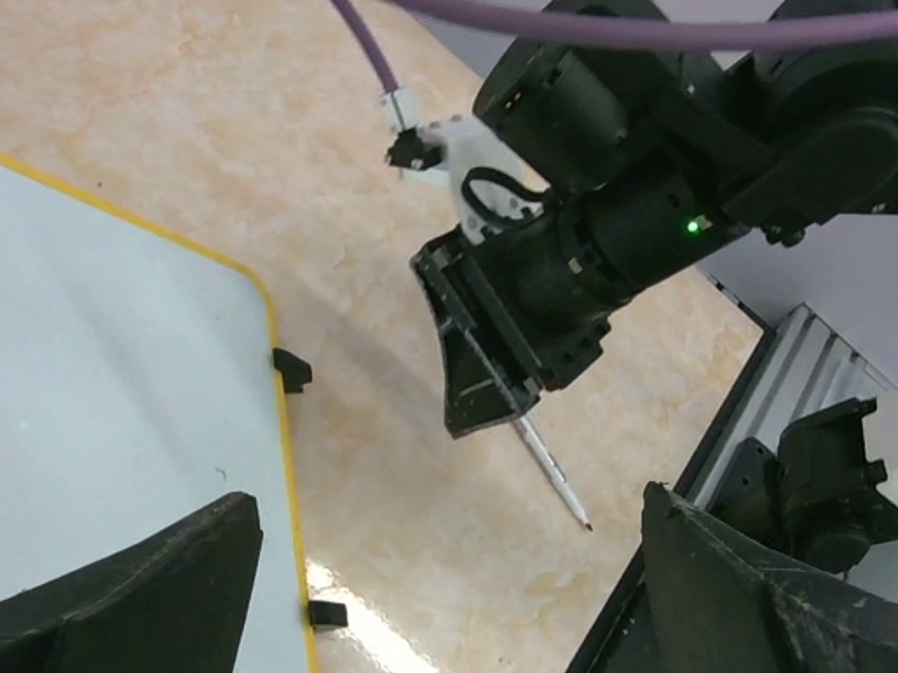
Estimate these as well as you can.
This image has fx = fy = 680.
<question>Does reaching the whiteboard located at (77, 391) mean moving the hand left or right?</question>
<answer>left</answer>
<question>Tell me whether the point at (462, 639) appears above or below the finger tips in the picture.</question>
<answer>below</answer>
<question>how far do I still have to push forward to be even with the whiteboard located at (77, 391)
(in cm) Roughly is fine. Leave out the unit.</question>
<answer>12</answer>
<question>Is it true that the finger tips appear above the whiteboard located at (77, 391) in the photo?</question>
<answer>no</answer>
